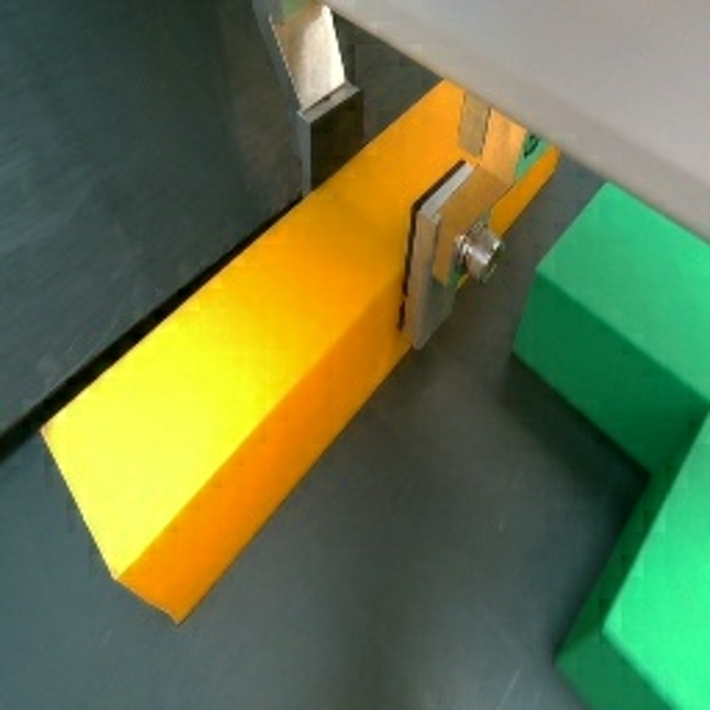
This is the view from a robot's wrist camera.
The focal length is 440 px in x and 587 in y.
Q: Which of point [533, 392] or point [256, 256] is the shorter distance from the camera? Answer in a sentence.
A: Comparing point [533, 392] and point [256, 256], the smaller distance from the camera belongs to point [256, 256].
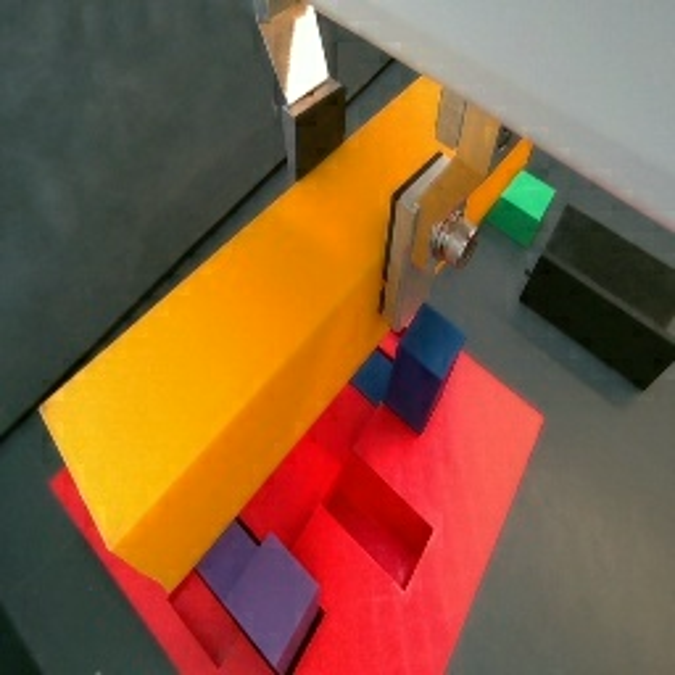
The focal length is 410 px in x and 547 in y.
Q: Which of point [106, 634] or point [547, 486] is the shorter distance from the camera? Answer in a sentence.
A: Comparing point [106, 634] and point [547, 486], the smaller distance from the camera belongs to point [106, 634].
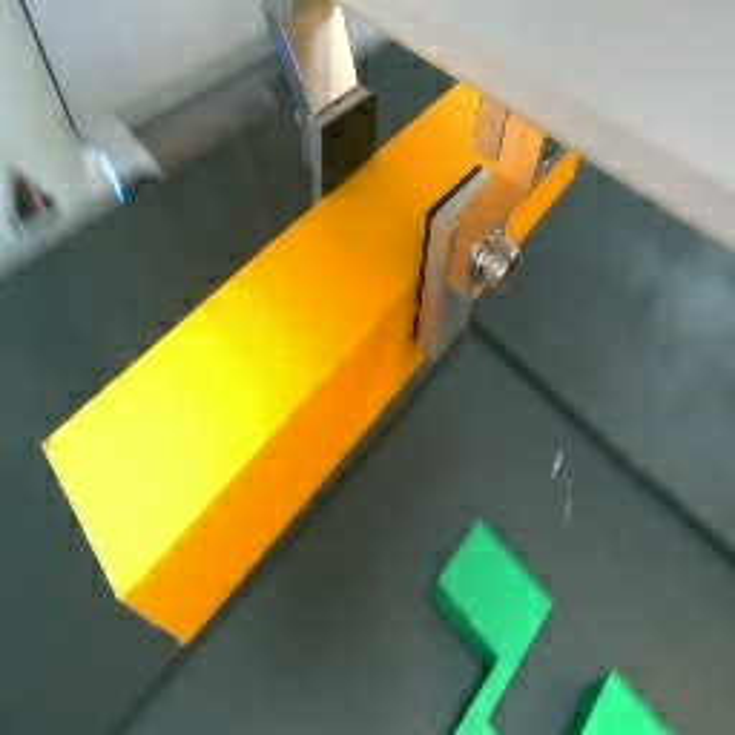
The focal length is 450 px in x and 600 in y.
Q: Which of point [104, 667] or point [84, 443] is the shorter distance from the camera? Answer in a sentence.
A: Comparing point [104, 667] and point [84, 443], the smaller distance from the camera belongs to point [84, 443].
